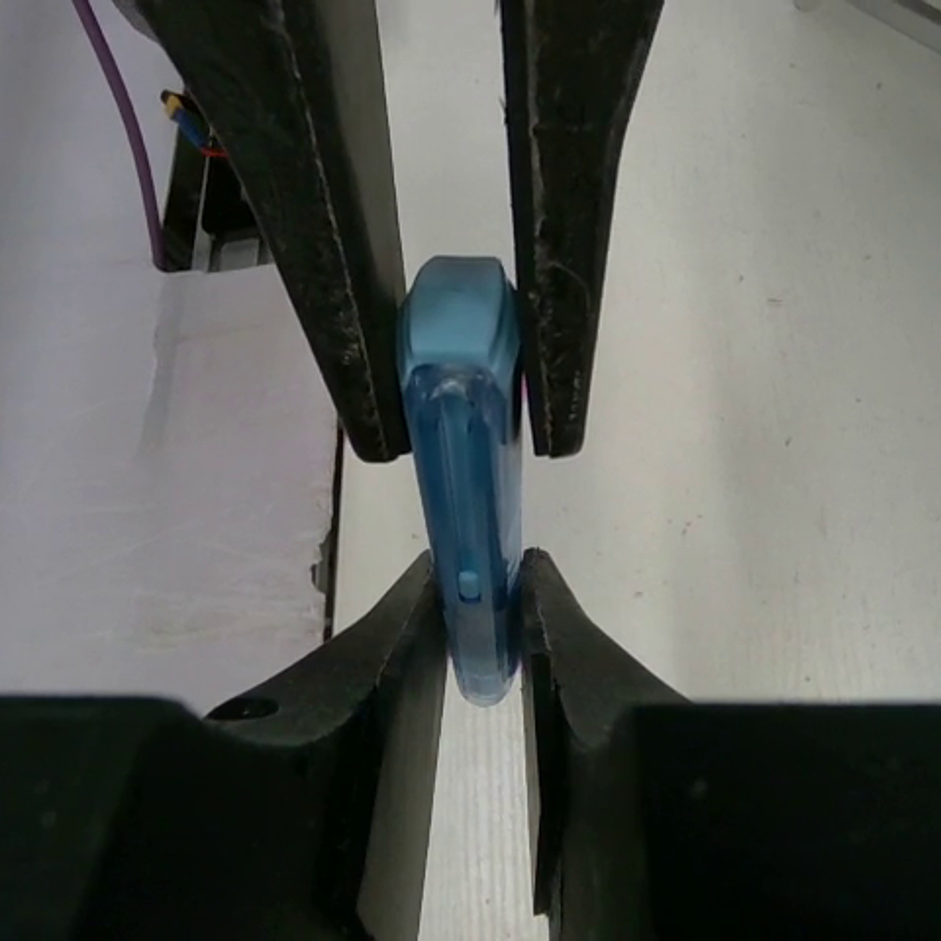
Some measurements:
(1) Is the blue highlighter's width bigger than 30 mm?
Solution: No.
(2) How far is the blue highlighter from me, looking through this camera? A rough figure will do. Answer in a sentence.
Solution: Looking through the camera, the blue highlighter is about 85 mm away.
